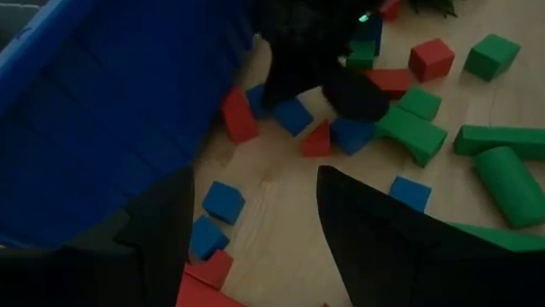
Prompt: From the viewpoint of someone standing in front of the camera but facing toward the lens, on which side, right or left, does the green block at (492, 54) sit relative to the long blue block at (410, 192)?
Response: left

Prompt: If the green block at (492, 54) must leave the photo by the nearest side, which way does it travel, left or right?
Response: right

Prompt: Is the long blue block at (410, 192) inside a full-height crop that spans from the image's left edge to the gripper?
Response: no

